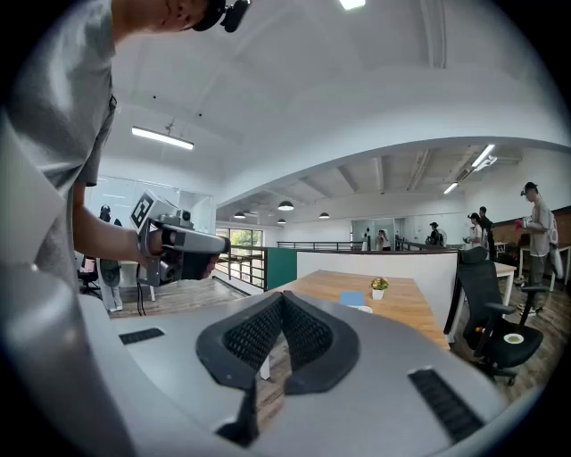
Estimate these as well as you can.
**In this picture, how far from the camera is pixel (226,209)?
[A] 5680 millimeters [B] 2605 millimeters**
[A] 5680 millimeters

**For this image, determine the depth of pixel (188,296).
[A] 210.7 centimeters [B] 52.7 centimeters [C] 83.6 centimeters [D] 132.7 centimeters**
[A] 210.7 centimeters

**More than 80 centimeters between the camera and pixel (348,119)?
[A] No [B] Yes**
[B] Yes

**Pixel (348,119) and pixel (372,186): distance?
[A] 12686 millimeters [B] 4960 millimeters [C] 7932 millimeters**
[B] 4960 millimeters

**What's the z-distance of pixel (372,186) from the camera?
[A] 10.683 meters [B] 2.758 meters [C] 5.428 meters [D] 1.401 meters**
[C] 5.428 meters

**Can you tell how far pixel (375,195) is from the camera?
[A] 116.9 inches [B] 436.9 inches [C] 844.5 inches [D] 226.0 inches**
[D] 226.0 inches

